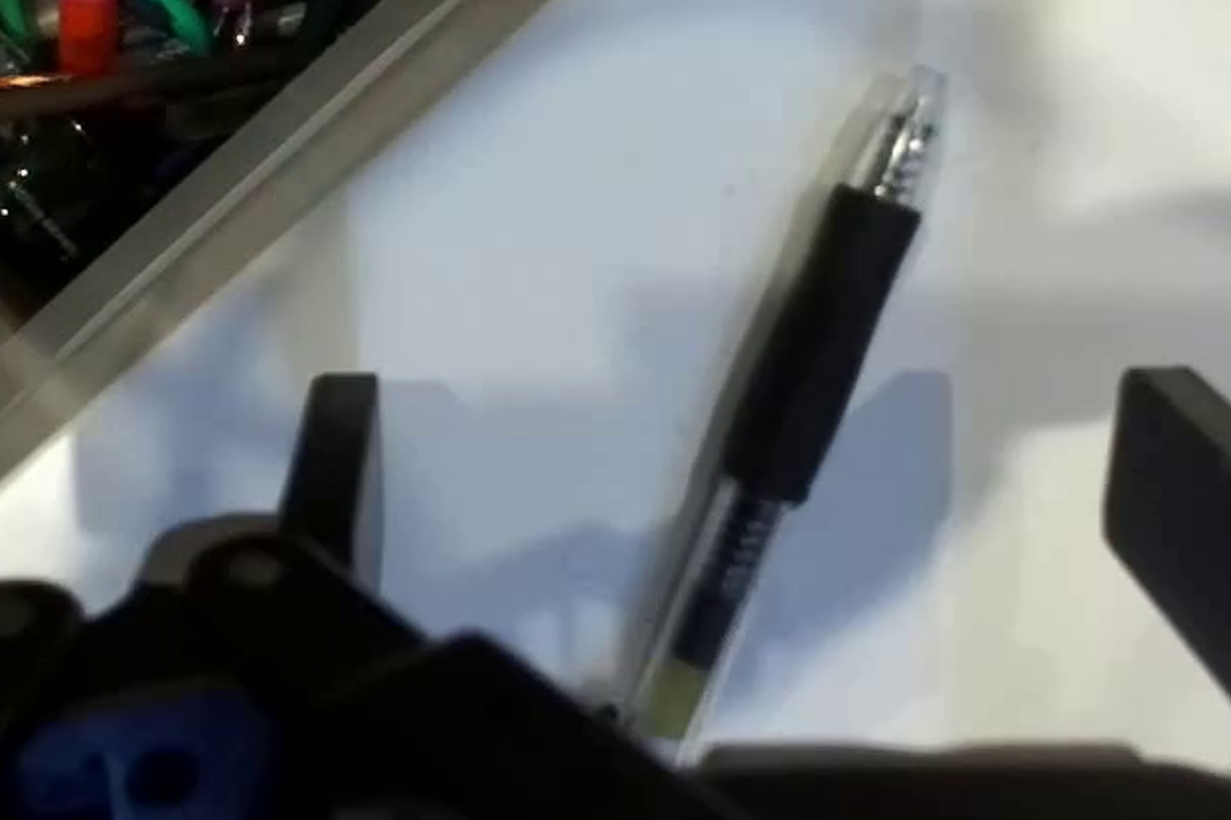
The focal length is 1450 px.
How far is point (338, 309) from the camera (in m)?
0.169
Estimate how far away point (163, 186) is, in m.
0.497
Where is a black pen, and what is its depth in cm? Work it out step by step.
Location: (805, 368)
Opposite edges: (745, 389), (837, 430)
Size in the image = √((837 − 745)² + (430 − 389)²) = 101 px
True size ≈ 1.2 cm
Distance from the camera = focal length × true size ÷ size in the image = 1450 × 1.2 ÷ 101 = 17.2 cm
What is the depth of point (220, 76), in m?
0.480
